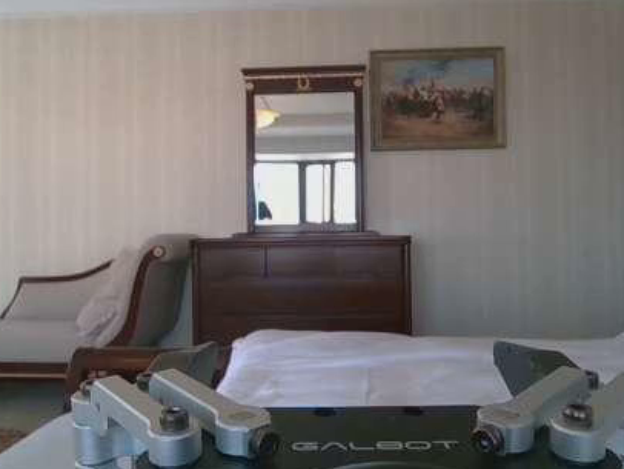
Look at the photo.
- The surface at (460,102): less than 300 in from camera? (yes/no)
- yes
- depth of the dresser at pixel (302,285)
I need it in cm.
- I'd estimate 314.5 cm.
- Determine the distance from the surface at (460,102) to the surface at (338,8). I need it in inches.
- Around 36.3 in.
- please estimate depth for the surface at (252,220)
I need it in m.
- Somewhere near 3.581 m.
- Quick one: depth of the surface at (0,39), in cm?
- Its depth is about 372.5 cm.
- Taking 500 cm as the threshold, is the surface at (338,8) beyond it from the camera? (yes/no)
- no
